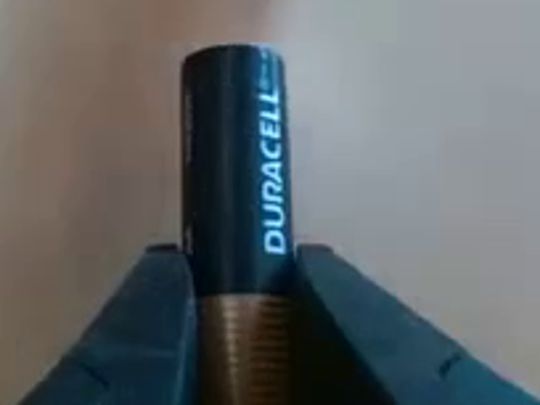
Input: Tell me the distance from the camera to the point at [520, 176]. (in inches) Roughly is fine. Digits only.
Output: 4
Input: Relative to the camera, is the point at [207, 393] farther off than the point at [168, 11]?
Output: no
Input: i need the depth for the point at [149, 43]
(in inches) Roughly is fine. Digits only.
Output: 5
Input: Depth of the point at [96, 202] from the viewer (inches)? Roughly is fine. Digits only.
Output: 4
Input: I'd like the distance from the camera to the point at [414, 342]. (in inches) Roughly is fine. Digits only.
Output: 3
